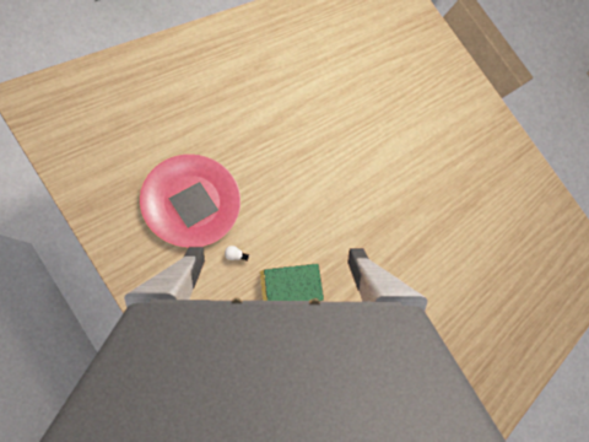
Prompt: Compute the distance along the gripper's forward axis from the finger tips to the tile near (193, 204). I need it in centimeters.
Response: The tile near (193, 204): 30.5 cm.

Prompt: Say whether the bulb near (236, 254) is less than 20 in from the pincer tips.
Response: yep

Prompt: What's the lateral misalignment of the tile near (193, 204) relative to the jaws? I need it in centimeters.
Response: About 14.1 cm left, I think.

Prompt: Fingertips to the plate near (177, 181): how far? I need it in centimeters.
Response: Estimated at 37.5 cm.

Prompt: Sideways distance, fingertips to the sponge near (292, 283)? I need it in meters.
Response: 0.025 m right to line up with the sponge near (292, 283).

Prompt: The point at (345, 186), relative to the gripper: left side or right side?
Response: My answer: right.

